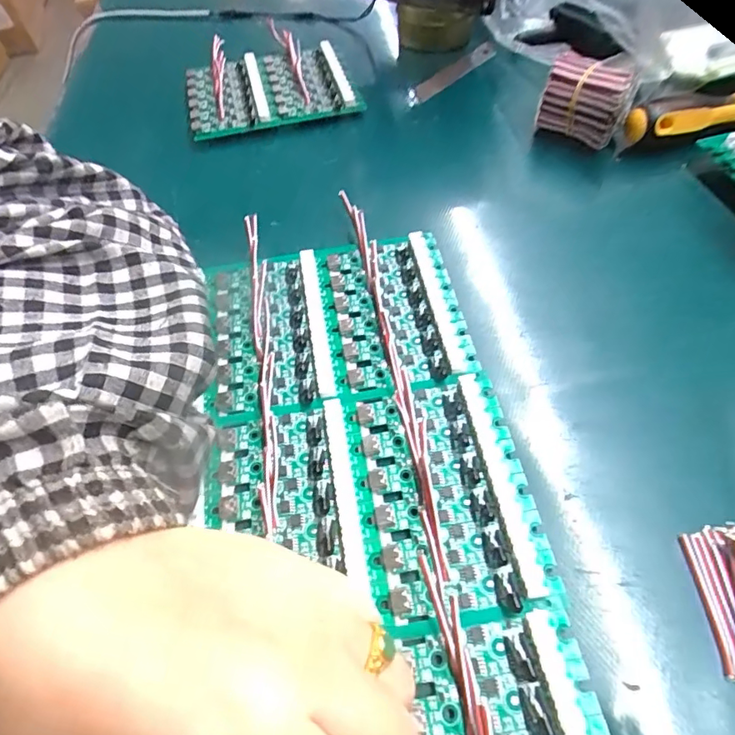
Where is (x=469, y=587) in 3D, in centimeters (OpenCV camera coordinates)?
(3.8, 8.2, 19.6)

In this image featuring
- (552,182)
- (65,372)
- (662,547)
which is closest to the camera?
(65,372)

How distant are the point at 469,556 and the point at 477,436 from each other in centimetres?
4.9

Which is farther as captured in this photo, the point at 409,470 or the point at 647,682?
the point at 409,470

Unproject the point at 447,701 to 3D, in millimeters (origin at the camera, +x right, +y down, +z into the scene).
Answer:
(27, 112, 176)

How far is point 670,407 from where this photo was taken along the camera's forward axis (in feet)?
0.75

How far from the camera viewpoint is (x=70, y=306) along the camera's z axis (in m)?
0.21

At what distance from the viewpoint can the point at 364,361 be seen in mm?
258

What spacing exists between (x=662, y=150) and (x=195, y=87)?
338 millimetres

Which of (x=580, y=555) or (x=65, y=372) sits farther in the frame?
(x=580, y=555)

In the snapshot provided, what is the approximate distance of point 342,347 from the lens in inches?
10.32

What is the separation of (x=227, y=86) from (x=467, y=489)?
1.174 ft

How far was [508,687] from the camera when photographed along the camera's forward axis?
0.18 m

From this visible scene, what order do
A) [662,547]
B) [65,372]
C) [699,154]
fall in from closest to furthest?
[65,372] → [662,547] → [699,154]

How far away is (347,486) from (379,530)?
23mm

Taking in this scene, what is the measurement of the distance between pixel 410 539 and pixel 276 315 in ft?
0.44

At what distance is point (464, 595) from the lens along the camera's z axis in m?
0.19

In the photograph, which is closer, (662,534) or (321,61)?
(662,534)

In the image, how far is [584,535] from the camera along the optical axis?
0.21 meters

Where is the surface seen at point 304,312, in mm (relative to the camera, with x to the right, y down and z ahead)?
(-33, -29, 275)

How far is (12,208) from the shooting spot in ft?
0.73

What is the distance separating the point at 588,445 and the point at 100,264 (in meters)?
0.22

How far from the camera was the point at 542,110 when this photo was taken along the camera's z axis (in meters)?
0.34
